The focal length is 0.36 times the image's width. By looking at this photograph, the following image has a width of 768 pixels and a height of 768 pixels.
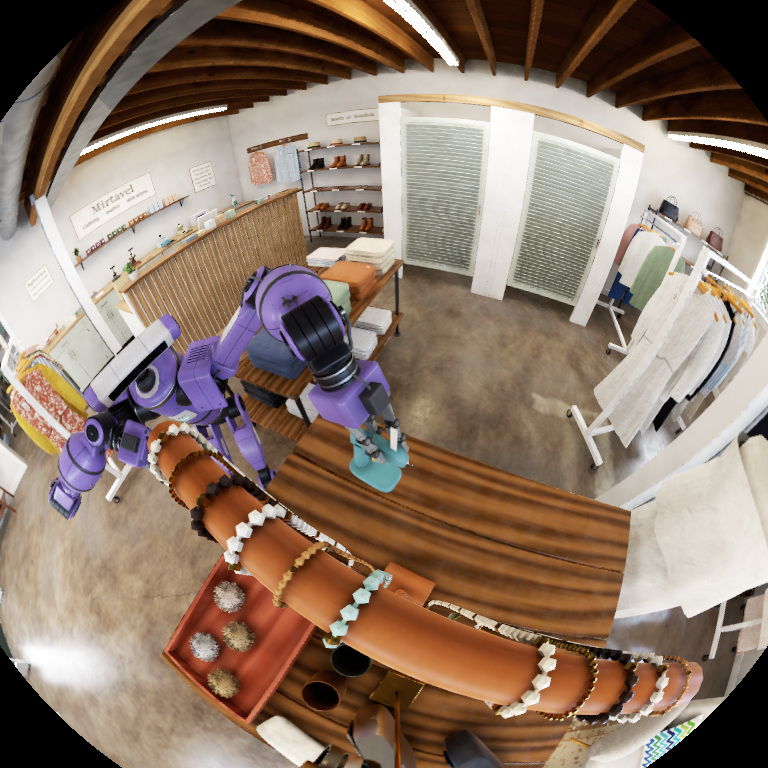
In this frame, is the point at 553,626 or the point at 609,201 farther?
the point at 609,201

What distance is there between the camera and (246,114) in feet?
9.793

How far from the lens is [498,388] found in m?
2.219

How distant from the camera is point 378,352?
2.192m

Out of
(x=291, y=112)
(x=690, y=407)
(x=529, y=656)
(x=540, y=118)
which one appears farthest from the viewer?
(x=291, y=112)

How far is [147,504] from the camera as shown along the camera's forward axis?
5.102 ft

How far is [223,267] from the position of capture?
2540 millimetres

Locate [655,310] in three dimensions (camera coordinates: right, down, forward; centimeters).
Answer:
(165.0, -44.7, 108.8)

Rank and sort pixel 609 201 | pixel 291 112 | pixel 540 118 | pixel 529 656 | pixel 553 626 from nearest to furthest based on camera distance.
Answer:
pixel 529 656 → pixel 553 626 → pixel 609 201 → pixel 540 118 → pixel 291 112

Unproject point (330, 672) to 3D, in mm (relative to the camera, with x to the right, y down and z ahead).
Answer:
(-111, 596, 350)

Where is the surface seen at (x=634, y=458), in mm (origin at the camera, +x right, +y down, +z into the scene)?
(2143, 637, 1658)

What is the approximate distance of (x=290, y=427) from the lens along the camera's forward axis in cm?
176.7

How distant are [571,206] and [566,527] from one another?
285.6 cm

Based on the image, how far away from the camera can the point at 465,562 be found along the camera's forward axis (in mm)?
525

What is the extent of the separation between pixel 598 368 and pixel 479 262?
5.773ft

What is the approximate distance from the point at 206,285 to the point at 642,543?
3619 millimetres

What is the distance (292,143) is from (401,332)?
13.383 feet

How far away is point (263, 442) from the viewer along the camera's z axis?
6.439 ft

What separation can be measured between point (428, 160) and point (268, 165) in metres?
3.354

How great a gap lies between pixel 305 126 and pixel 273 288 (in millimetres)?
5030

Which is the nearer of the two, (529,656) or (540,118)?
(529,656)

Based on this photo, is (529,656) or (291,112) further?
(291,112)

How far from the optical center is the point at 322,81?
229.4 centimetres
